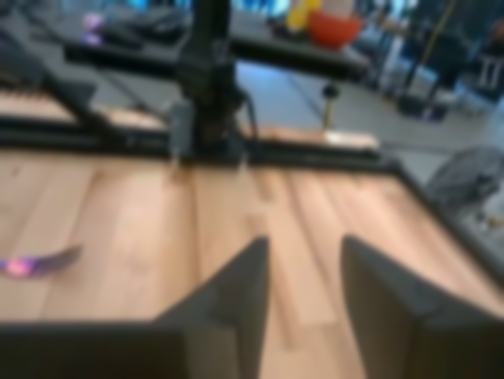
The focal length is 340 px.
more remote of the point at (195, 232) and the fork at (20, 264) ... the point at (195, 232)
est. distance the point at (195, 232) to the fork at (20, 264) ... 18 centimeters
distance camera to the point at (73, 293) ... 32 centimeters
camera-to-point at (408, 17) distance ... 417 centimeters
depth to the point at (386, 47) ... 449 centimeters
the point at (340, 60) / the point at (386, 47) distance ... 433 centimeters
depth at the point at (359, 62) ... 82 centimeters
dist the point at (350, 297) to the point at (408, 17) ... 503 centimeters
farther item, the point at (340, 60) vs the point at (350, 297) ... the point at (340, 60)
